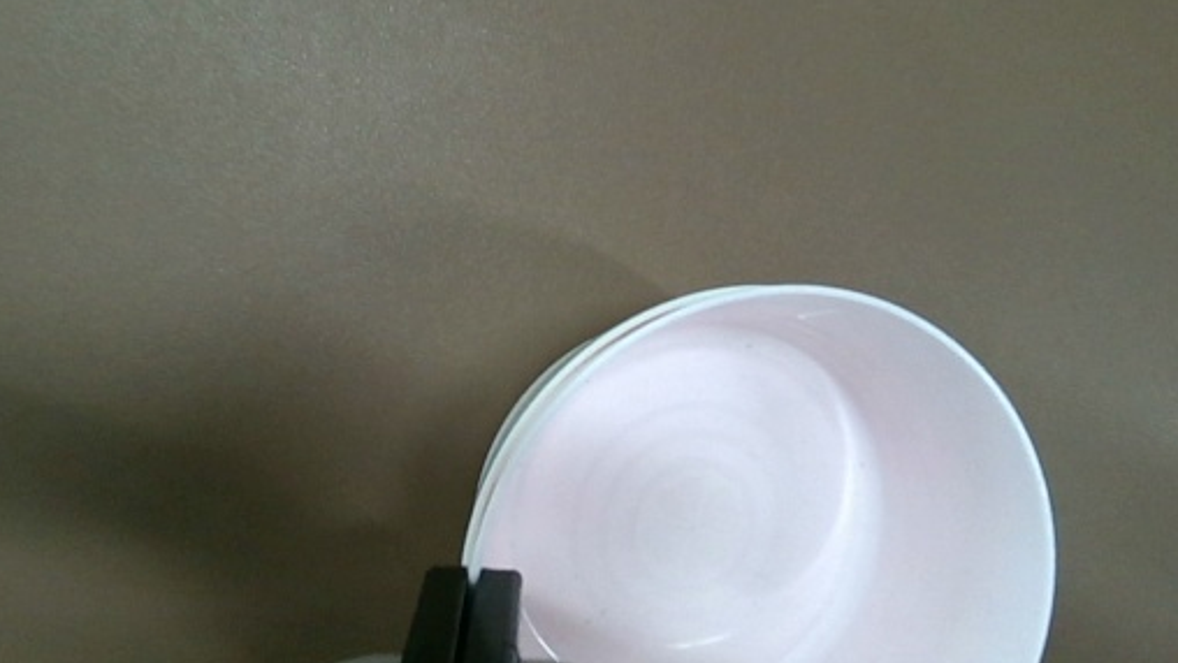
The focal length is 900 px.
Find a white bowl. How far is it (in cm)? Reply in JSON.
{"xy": [768, 504], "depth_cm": 20.5}
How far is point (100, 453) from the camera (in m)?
0.190
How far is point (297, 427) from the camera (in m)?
0.200
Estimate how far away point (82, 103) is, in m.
0.185
